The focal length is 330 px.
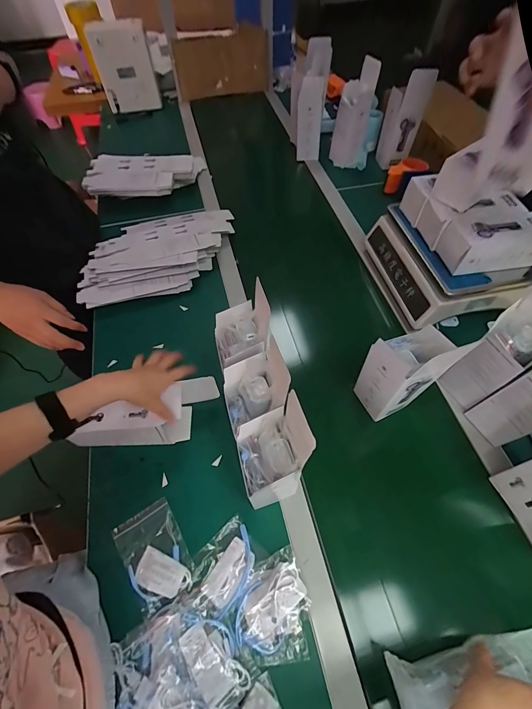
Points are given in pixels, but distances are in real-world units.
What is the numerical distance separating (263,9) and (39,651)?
1621 millimetres

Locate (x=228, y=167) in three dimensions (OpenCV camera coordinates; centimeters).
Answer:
(-11.7, -58.2, 101.7)

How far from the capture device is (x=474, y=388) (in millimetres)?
569

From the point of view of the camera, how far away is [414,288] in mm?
664

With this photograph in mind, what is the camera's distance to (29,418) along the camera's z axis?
1.270ft

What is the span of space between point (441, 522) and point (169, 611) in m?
0.545

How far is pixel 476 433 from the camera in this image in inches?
22.79

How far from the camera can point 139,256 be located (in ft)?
2.419

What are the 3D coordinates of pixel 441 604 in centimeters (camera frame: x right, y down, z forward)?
(32.9, 46.9, 61.3)

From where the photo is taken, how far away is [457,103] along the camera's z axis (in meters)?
1.521

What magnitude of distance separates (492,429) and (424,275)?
1.015 ft

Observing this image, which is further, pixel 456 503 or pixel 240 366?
pixel 456 503

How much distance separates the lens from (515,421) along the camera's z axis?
493mm

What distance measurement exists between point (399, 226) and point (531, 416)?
1.458 feet

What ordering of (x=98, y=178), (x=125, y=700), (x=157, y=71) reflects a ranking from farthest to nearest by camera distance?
(x=157, y=71) > (x=98, y=178) > (x=125, y=700)

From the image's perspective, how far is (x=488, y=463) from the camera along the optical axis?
569 millimetres

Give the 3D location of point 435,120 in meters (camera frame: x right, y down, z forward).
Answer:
(0.826, -1.142, 1.589)

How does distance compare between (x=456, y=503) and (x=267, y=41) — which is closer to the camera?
(x=456, y=503)

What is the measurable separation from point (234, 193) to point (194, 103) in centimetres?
44.3

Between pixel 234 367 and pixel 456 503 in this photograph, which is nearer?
pixel 234 367

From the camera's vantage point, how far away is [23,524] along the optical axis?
817 mm

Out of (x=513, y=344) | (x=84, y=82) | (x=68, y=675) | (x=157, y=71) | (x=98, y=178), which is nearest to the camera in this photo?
(x=68, y=675)

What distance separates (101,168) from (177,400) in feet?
2.531
